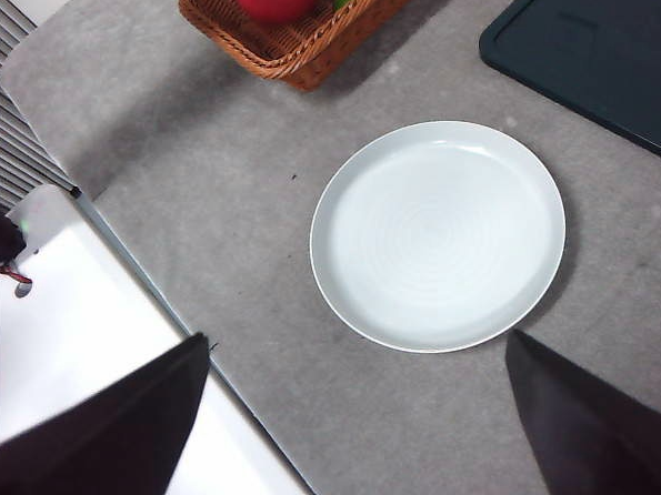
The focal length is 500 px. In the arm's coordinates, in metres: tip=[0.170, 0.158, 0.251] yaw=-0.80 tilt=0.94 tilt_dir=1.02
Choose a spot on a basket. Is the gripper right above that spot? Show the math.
Basket: at (300, 51)
Going straight down, the gripper lands at: (473, 452)
Offset right in the picture ≈ -0.101 m
Offset up in the picture ≈ 0.303 m
Picture right, in the arm's axes = (cos(yaw), sin(yaw)) = (cos(-0.80), sin(-0.80)) = (0.697, -0.717)
Picture up, in the arm's axes = (-sin(yaw), cos(yaw)) = (0.717, 0.697)
Move = offset right · picture right + offset up · picture up = -0.101 · (0.697, -0.717) + 0.303 · (0.717, 0.697) = (0.147, 0.284) m
Goal = tip + move = (0.170, 0.158) + (0.147, 0.284) = (0.317, 0.442) m
Distance to move = √(0.147² + 0.284²) = 0.320 m
Lined up (within 0.02 m)? 0.320 ≥ 0.02, so no
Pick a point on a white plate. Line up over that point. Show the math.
White plate: at (439, 225)
Going straight down, the gripper lands at: (473, 452)
Offset right in the picture ≈ -0.007 m
Offset up in the picture ≈ 0.156 m
Picture right, in the arm's axes = (cos(yaw), sin(yaw)) = (cos(-0.80), sin(-0.80)) = (0.697, -0.717)
Picture up, in the arm's axes = (-sin(yaw), cos(yaw)) = (0.717, 0.697)
Move = offset right · picture right + offset up · picture up = -0.007 · (0.697, -0.717) + 0.156 · (0.717, 0.697) = (0.107, 0.114) m
Goal = tip + move = (0.170, 0.158) + (0.107, 0.114) = (0.277, 0.272) m
Distance to move = √(0.107² + 0.114²) = 0.156 m
Lined up before the move (within 0.02 m)? 0.156 ≥ 0.02, so no
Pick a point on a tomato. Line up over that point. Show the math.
Tomato: at (271, 3)
Going straight down, the gripper lands at: (473, 452)
Offset right in the picture ≈ -0.137 m
Offset up in the picture ≈ 0.383 m
Picture right, in the arm's axes = (cos(yaw), sin(yaw)) = (cos(-0.80), sin(-0.80)) = (0.697, -0.717)
Picture up, in the arm's axes = (-sin(yaw), cos(yaw)) = (0.717, 0.697)
Move = offset right · picture right + offset up · picture up = -0.137 · (0.697, -0.717) + 0.383 · (0.717, 0.697) = (0.179, 0.365) m
Goal = tip + move = (0.170, 0.158) + (0.179, 0.365) = (0.349, 0.523) m
Distance to move = √(0.179² + 0.365²) = 0.407 m
Lined up before the move (within 0.02 m)? 0.407 ≥ 0.02, so no
